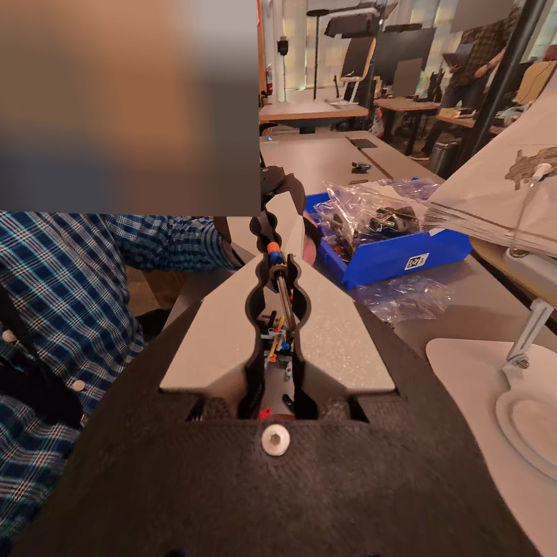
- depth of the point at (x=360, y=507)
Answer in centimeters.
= 4.1
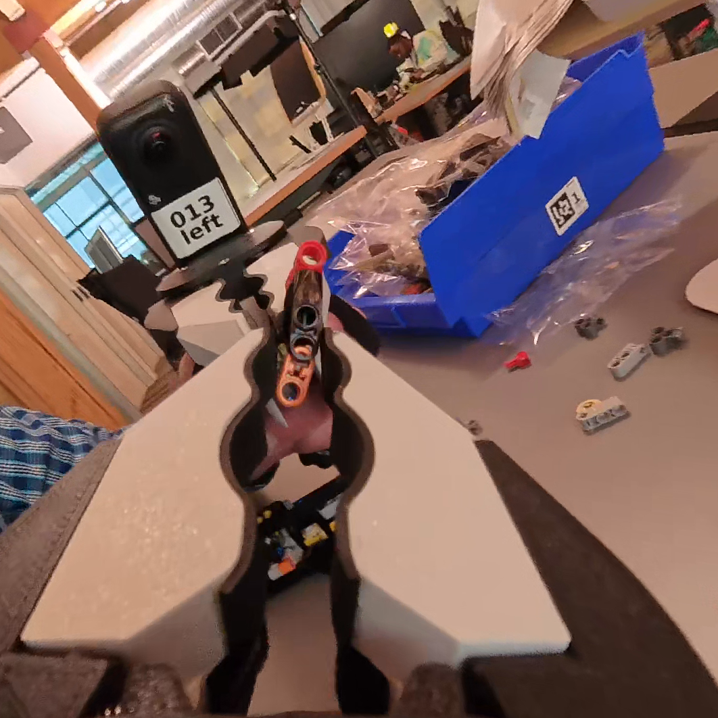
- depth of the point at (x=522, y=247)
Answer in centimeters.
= 45.7
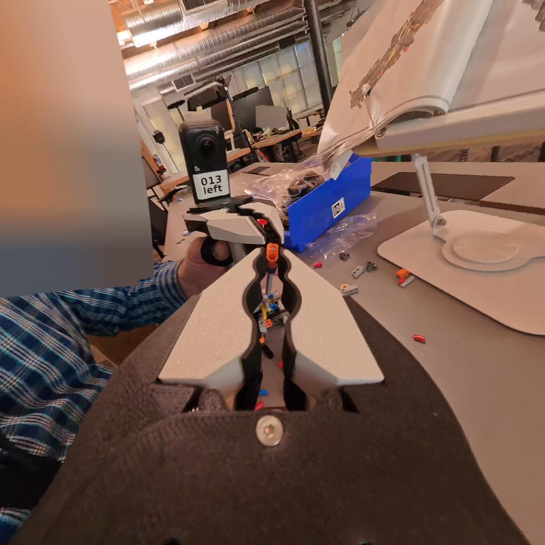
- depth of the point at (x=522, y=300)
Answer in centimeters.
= 23.1
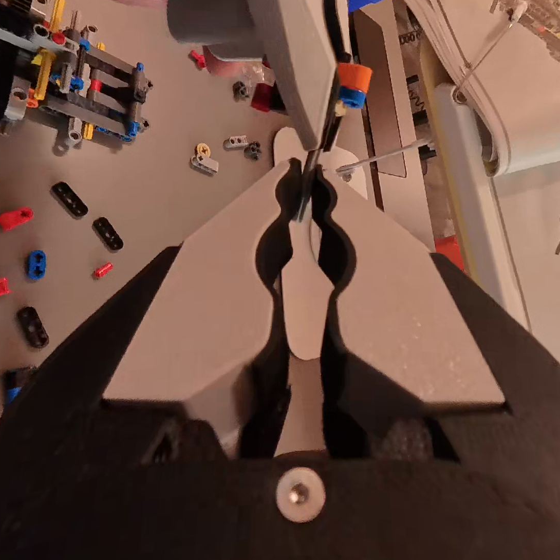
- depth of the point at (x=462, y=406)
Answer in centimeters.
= 6.6
